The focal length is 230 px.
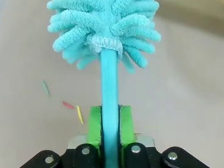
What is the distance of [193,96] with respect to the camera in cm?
39.8

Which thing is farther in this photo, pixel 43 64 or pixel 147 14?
pixel 43 64

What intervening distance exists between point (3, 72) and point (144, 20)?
34.2cm

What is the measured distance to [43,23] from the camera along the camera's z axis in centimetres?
39.5

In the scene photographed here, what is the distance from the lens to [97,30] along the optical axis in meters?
0.125

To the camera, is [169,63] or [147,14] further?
[169,63]

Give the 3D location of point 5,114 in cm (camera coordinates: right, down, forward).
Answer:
(-19.6, 5.9, 38.4)

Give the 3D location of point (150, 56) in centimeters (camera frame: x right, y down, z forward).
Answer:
(6.9, -4.8, 40.0)

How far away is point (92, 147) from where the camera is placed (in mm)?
112

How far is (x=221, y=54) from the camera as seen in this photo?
40.5 cm

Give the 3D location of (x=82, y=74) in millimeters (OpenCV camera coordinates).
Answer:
(-51, -16, 393)

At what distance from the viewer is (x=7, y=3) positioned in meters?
0.393

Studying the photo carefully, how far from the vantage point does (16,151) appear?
0.380m

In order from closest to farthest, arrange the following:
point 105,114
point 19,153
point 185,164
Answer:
1. point 185,164
2. point 105,114
3. point 19,153

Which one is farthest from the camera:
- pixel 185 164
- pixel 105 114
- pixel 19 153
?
pixel 19 153

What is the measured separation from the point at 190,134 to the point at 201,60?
0.139m

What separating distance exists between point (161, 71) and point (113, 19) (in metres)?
0.282

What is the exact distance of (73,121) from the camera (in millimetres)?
388

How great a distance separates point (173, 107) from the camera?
0.395 meters

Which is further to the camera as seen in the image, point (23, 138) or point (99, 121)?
point (23, 138)

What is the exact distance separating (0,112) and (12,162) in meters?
0.097

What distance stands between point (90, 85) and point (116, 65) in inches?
10.33

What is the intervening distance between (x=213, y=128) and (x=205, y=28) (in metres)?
0.194
